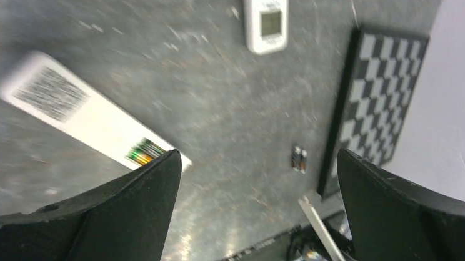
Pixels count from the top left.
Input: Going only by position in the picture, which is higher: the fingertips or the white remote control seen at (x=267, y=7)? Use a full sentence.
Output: The white remote control seen at (x=267, y=7) is higher in the picture.
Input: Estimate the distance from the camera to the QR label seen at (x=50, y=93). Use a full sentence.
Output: The depth of the QR label seen at (x=50, y=93) is 6.7in.
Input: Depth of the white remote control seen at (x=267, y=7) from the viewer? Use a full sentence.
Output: The white remote control seen at (x=267, y=7) appears at a camera distance of 10.4in.
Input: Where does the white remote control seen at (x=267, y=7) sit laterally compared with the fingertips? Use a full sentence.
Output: The left/right displacement of the white remote control seen at (x=267, y=7) relative to the tool tip is 0.4in to the right.
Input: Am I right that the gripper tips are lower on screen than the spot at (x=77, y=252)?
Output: No.
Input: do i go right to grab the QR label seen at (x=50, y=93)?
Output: No.
